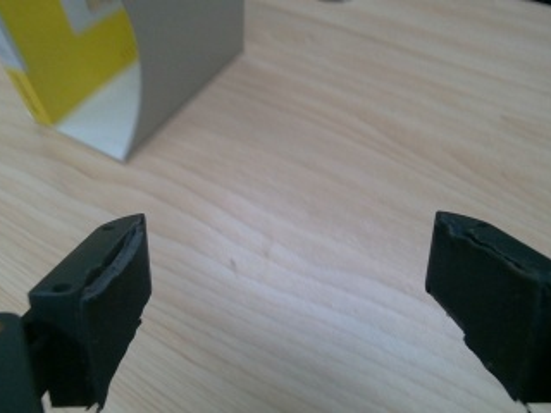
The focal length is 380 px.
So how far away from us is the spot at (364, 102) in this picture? I'd say 10.2 in.
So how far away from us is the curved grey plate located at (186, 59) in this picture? I'd say 8.9 in.
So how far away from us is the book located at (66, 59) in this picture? I'd say 8.4 in.
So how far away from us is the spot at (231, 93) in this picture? I'd say 10.0 in.
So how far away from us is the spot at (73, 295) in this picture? I'd say 2.4 in.
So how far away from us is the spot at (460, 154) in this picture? I'd say 9.3 in.
